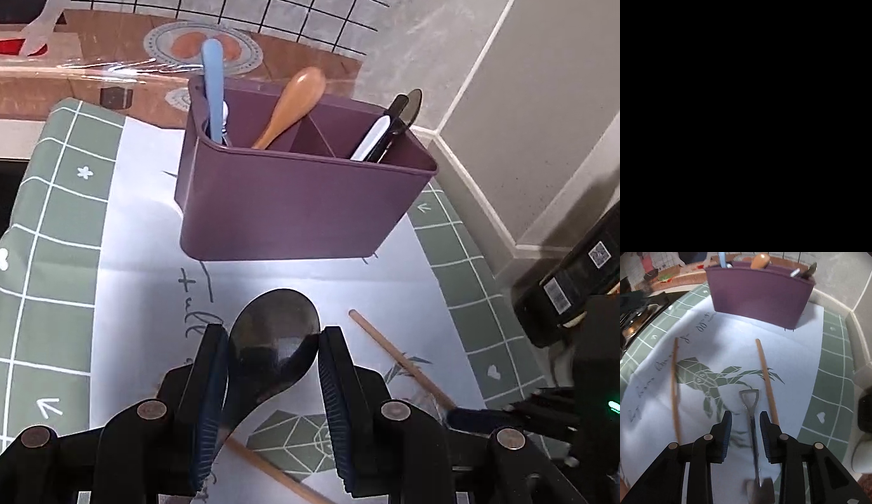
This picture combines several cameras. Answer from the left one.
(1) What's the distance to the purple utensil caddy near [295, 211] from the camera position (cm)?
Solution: Seen from the camera, the purple utensil caddy near [295, 211] lies at a depth of 27.1 cm.
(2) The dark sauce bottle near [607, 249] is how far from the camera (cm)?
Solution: In camera coordinates, the dark sauce bottle near [607, 249] has a depth of 29.3 cm.
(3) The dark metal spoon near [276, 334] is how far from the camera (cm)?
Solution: The dark metal spoon near [276, 334] sits 12.5 cm from the camera.
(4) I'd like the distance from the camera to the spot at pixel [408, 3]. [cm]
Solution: From where the picture was taken, the spot at pixel [408, 3] is about 33.6 cm away.
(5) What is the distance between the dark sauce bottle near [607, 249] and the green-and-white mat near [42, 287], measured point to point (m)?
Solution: The distance separating the dark sauce bottle near [607, 249] and the green-and-white mat near [42, 287] is roughly 0.464 m.
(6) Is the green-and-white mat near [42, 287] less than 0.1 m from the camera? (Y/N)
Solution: N
